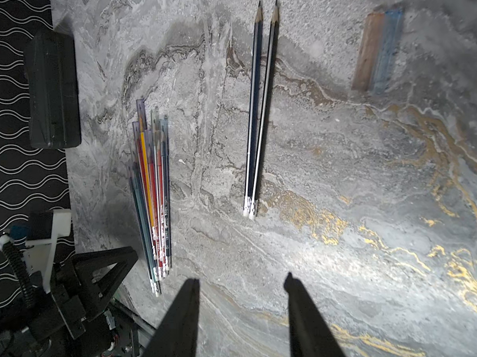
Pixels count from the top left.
How far off are the gripper fingertips from the thin dark stick seen at 259,16?
21.4 centimeters
